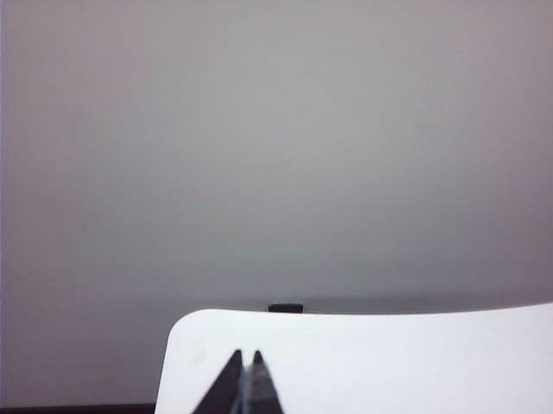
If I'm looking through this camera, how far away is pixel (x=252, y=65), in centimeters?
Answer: 70.4 cm
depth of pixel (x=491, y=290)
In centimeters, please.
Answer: 102.5 cm
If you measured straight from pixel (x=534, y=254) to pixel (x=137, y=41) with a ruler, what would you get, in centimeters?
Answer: 101.7 cm
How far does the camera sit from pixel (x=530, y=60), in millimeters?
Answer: 740 mm
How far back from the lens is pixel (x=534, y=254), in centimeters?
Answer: 99.1 cm
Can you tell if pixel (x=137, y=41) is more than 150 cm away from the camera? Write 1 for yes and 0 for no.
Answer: 0
